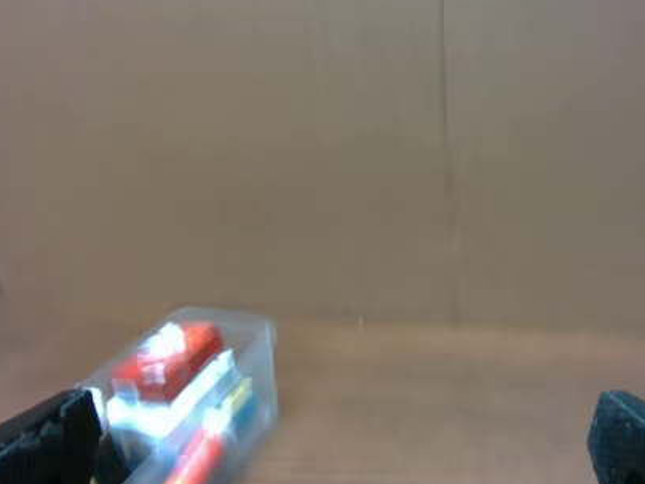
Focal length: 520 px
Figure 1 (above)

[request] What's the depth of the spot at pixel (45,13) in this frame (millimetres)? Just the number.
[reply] 690
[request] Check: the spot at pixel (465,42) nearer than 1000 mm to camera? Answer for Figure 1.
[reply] yep
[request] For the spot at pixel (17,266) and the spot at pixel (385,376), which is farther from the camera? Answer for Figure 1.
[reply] spot at pixel (17,266)
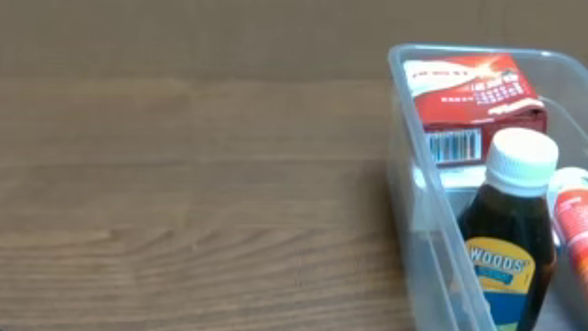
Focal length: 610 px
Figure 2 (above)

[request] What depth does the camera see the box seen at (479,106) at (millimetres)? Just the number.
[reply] 344
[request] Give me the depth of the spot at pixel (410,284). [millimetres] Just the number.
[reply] 354
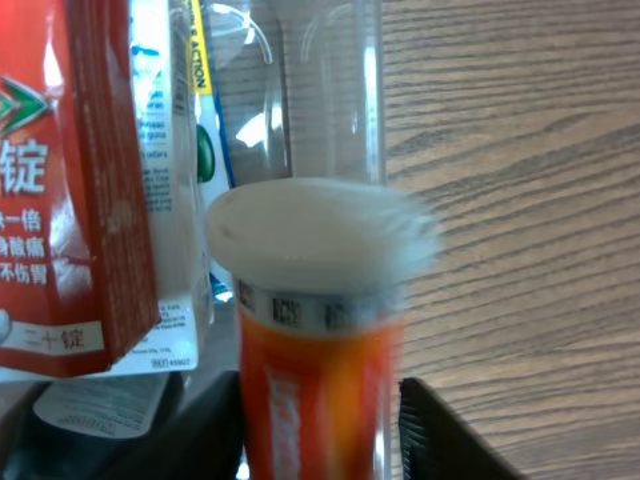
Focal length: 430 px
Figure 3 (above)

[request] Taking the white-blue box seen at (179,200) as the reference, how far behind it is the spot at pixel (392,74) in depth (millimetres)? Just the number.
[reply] 79
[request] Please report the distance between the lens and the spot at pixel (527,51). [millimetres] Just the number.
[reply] 197
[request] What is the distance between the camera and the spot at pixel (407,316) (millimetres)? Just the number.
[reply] 212
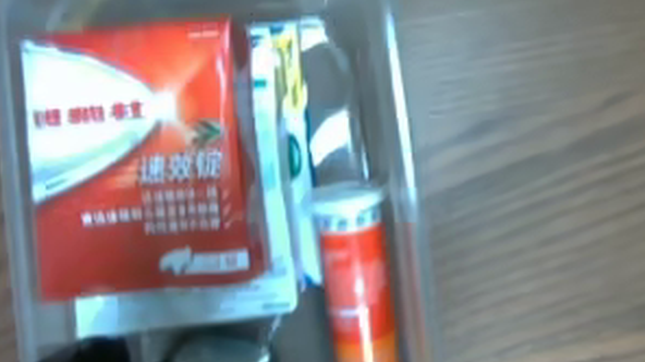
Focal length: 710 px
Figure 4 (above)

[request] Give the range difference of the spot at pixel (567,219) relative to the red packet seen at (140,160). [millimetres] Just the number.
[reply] 98
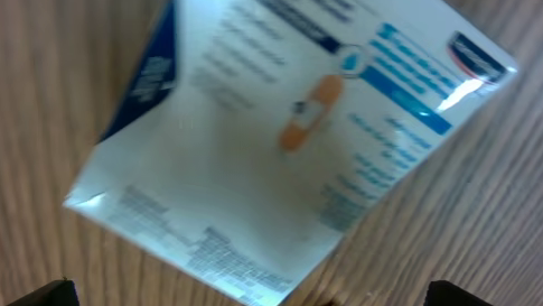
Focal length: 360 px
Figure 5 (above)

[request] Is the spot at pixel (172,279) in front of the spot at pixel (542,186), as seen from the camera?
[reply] nope
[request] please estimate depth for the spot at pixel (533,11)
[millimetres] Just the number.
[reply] 121
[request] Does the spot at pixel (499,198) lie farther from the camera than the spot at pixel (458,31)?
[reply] yep
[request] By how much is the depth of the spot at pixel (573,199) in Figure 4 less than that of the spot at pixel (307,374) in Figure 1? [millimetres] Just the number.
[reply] 261
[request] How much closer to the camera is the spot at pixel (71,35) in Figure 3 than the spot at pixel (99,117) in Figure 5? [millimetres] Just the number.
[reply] 61
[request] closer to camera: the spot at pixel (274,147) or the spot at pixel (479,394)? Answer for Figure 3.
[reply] spot at pixel (274,147)
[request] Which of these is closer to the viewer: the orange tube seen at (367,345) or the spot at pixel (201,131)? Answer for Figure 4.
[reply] spot at pixel (201,131)
